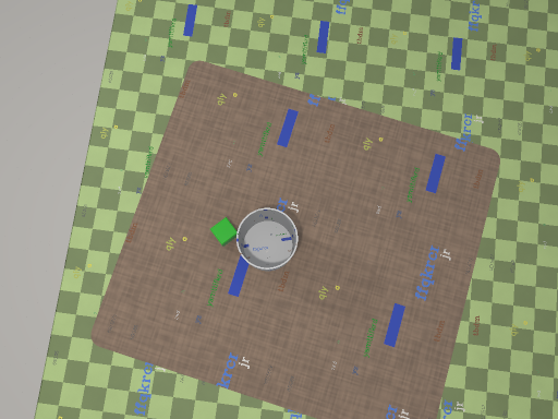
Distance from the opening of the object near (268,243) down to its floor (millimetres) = 73
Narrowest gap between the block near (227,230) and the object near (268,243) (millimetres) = 5
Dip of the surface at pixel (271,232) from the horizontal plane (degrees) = 0
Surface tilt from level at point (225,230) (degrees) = 0
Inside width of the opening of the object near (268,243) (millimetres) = 59
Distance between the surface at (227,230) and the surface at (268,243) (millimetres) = 52
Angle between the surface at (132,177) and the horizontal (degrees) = 0
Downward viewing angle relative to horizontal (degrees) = 81
